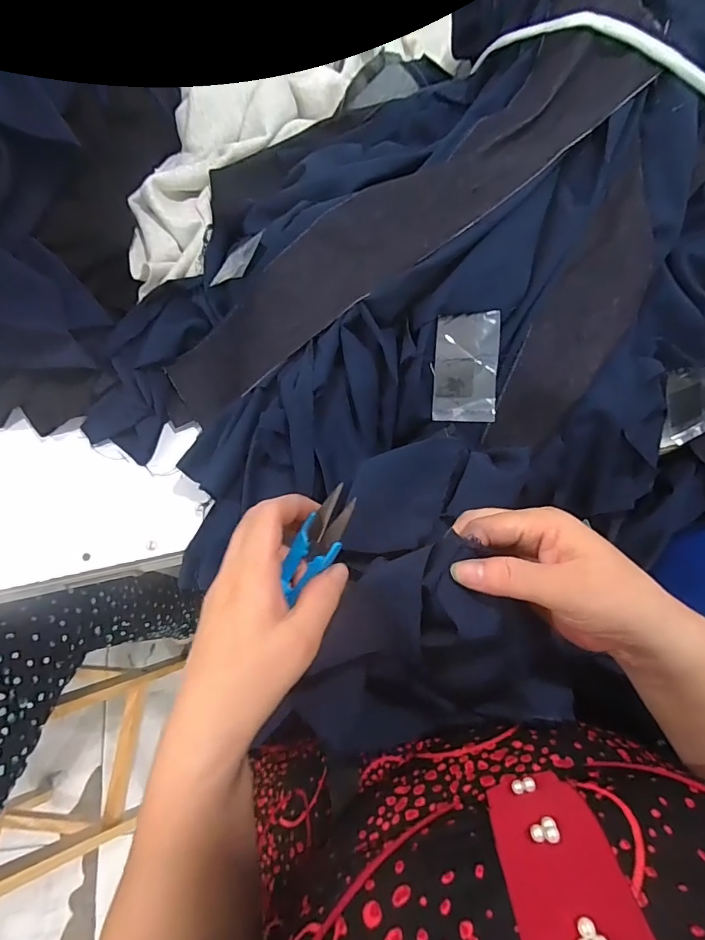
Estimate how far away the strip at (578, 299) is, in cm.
39.6
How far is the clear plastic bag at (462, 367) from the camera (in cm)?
40.1
